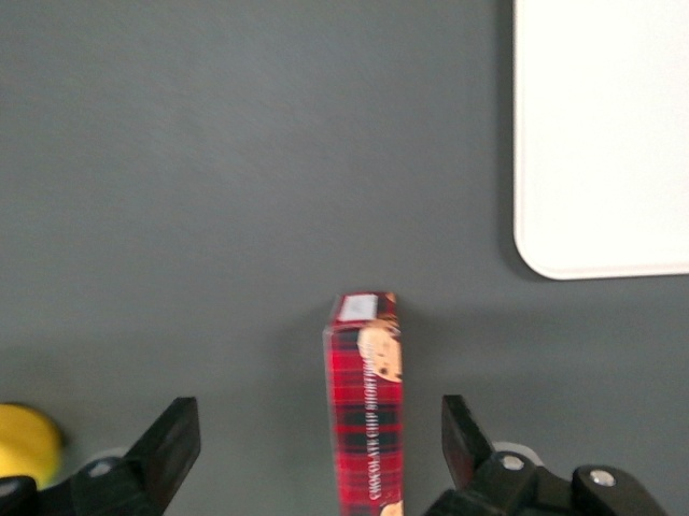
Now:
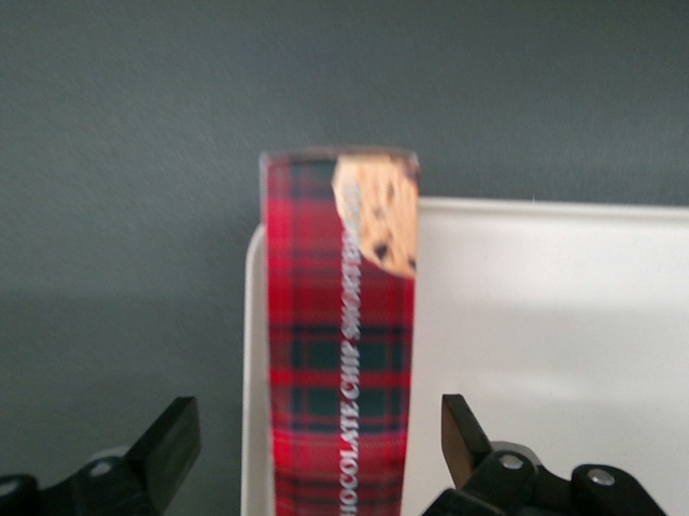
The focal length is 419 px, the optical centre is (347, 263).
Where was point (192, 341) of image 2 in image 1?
[466, 17]
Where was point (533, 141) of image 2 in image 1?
out of view
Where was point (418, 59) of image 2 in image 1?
out of view
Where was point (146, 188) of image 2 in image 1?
out of view
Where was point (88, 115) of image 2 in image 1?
out of view
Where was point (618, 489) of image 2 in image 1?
on the gripper
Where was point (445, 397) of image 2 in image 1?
on the gripper
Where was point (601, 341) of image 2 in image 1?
out of view
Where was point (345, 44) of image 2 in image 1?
out of view
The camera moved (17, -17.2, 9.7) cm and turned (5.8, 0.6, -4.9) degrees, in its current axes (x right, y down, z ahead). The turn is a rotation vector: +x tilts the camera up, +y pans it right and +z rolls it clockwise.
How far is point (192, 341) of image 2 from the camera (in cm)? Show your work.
Same point in image 1: (466, 17)
Lens distortion: small
With the camera's turn undone = (466, 17) rotated by (-5.8, -0.6, 4.9) degrees = (473, 82)
Disparity in x = 473 - 192 = 281 px
Pixels from centre = 473 - 347 = 126 px
Depth = (focal length * move right - pixels from centre * move ahead) / disparity = (419 * 17 - 126 * 9.7) / 281 = (7123 - 1222.2) / 281 = 5900.8 / 281 = 21.0 cm
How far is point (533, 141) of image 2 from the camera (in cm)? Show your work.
Same point in image 1: out of view, so can't triangulate
Depth ≈ 20.0 cm
